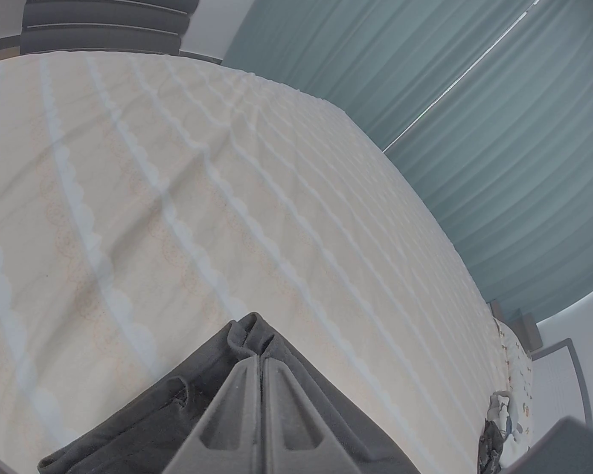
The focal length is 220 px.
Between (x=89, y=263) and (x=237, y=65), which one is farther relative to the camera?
(x=237, y=65)

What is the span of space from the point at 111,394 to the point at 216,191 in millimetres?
210

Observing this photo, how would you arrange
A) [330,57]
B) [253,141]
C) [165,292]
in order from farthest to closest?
[330,57] > [253,141] > [165,292]

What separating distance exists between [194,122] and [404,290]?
1.480 ft

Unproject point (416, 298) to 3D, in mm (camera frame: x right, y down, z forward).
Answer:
(241, 117, 410)

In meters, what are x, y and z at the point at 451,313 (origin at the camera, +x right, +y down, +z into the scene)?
(0.421, 0.195, 0.520)

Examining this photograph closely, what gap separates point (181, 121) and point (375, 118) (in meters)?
1.454

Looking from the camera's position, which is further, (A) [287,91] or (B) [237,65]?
(B) [237,65]

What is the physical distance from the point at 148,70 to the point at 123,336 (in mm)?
432

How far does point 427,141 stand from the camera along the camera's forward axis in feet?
4.146

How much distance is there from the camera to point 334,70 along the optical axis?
4.572 ft

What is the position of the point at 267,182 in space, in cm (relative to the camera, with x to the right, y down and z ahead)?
(-3.9, -7.5, 30.1)

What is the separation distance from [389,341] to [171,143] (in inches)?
15.13

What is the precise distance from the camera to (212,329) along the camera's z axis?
152 millimetres

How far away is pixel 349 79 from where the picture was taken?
1366 mm

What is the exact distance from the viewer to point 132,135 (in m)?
0.198

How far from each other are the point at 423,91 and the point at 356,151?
97.4cm

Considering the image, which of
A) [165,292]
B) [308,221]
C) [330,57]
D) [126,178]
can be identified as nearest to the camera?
[165,292]

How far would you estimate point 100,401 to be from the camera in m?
0.077

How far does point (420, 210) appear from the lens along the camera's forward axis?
0.889 metres

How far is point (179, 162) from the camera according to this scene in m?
0.219

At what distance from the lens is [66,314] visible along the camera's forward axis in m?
0.087

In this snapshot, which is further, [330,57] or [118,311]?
[330,57]
